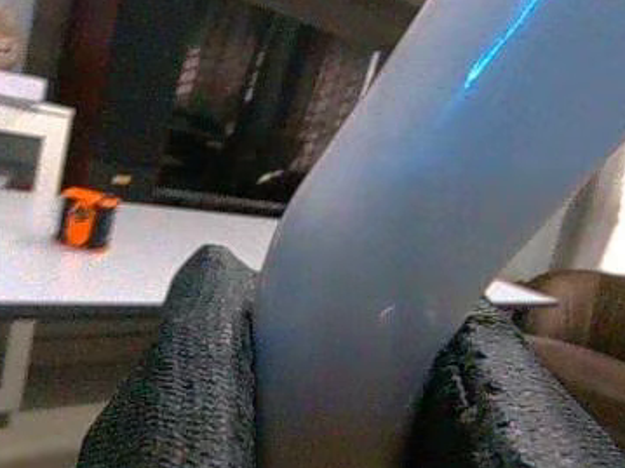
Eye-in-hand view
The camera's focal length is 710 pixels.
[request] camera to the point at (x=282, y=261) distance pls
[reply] 7.5 cm.
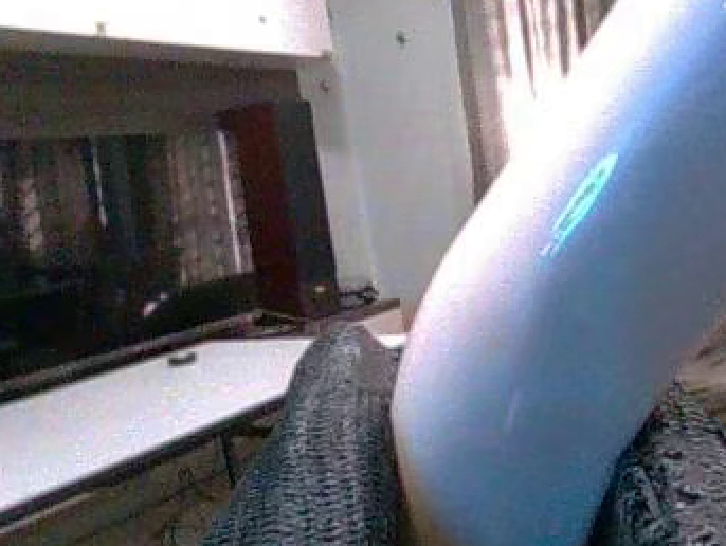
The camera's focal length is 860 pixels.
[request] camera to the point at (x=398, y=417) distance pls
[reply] 7.5 cm.
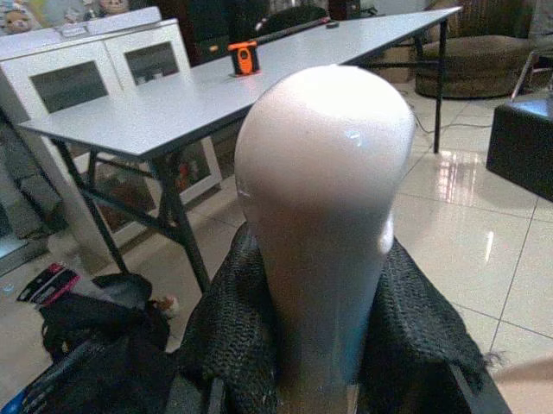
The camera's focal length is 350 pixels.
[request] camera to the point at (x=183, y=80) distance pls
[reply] 103.9 cm.
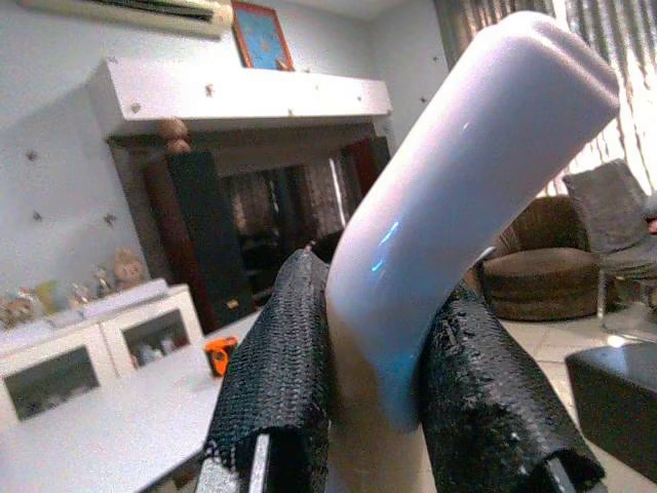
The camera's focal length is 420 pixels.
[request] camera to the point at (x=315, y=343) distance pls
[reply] 6.5 cm.
